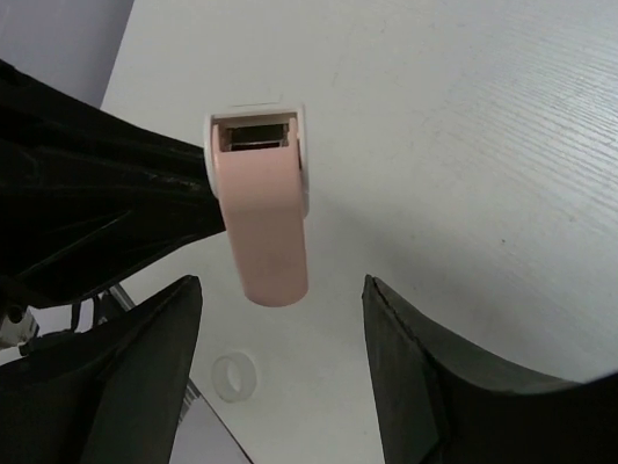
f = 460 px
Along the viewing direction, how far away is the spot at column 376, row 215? About 15.7 inches
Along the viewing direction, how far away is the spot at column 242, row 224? About 5.0 inches
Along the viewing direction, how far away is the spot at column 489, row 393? About 2.2 inches
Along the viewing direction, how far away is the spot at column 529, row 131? About 12.8 inches
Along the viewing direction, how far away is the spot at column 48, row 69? About 24.8 inches
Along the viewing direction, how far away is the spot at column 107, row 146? About 5.5 inches
